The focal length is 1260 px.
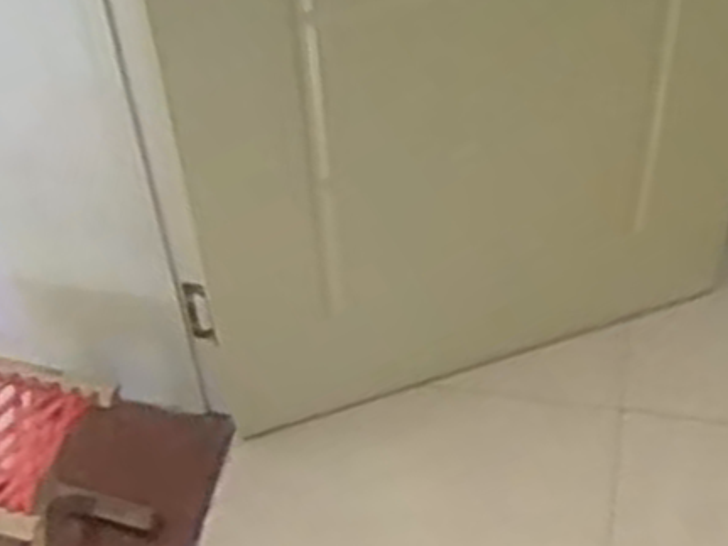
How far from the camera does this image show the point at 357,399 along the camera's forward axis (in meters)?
1.949

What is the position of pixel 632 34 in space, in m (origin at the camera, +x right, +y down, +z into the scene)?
(0.347, -0.308, 1.620)

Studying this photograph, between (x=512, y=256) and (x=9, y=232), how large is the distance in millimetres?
780

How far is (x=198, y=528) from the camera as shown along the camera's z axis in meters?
1.838

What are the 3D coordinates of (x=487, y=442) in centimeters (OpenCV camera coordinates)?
(18.5, 25.3, 187.8)

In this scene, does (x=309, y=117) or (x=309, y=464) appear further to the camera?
(x=309, y=464)

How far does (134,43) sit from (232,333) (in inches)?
20.56

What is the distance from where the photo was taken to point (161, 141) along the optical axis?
5.622 feet

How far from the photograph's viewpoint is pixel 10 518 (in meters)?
1.454

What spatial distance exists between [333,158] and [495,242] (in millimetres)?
283

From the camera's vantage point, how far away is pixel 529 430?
1886mm

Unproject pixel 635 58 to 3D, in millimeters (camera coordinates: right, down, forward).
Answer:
(358, -283, 1650)

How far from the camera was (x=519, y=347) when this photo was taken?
6.452ft

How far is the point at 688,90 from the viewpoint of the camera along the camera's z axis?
1.692m

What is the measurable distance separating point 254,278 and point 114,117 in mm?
300

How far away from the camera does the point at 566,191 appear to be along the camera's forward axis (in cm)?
178.2

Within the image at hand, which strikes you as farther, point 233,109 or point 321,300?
point 321,300

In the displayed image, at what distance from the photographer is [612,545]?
1.767 metres

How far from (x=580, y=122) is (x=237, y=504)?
29.16 inches

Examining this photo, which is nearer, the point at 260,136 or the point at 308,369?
the point at 260,136

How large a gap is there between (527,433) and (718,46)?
0.629 meters
